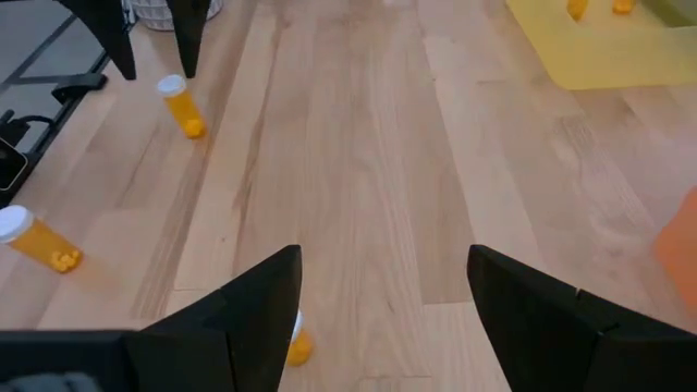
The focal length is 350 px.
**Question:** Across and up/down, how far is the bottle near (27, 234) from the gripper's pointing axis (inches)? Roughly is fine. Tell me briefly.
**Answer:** Go 9 inches left and 2 inches down.

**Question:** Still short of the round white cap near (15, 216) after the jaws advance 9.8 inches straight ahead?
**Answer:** No

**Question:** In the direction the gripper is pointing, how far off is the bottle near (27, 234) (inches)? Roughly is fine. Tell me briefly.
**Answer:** Roughly 5 inches ahead of the tips.

